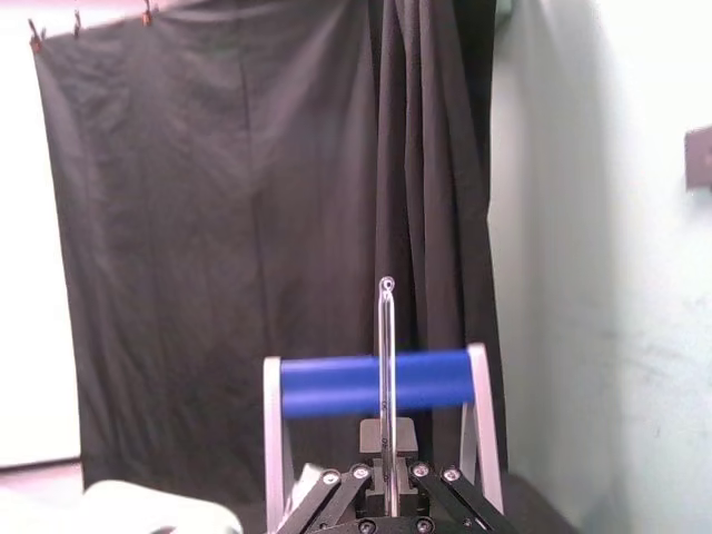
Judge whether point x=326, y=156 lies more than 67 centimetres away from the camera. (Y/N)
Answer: Y.
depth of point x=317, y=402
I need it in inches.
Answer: 22.5 inches.
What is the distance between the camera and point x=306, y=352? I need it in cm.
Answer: 129.0 centimetres.
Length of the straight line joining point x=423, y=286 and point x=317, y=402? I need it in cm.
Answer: 52.1 centimetres.
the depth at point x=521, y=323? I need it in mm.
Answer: 1263 millimetres.
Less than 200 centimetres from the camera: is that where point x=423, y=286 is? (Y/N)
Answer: Y.
